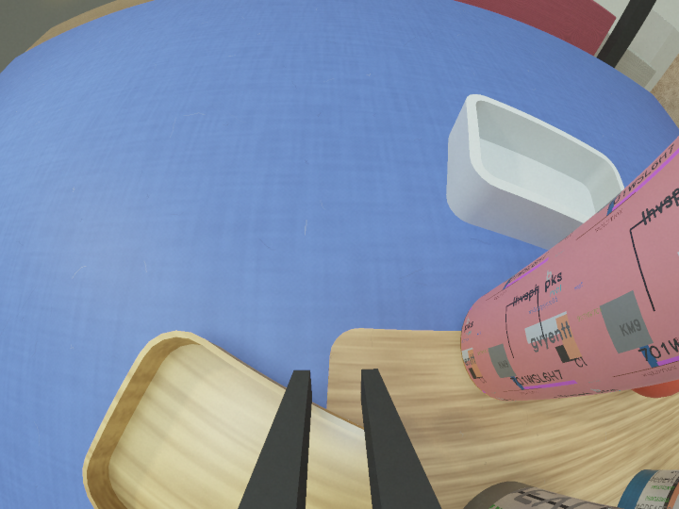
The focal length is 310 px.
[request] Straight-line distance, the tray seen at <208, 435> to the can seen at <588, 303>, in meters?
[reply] 0.132m
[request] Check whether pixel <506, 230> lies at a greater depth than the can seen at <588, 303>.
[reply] Yes
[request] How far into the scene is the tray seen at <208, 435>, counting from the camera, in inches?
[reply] 3.9in
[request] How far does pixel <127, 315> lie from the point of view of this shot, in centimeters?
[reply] 11.9cm
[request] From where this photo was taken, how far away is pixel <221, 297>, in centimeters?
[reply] 12.8cm
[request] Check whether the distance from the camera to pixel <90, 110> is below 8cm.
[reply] No
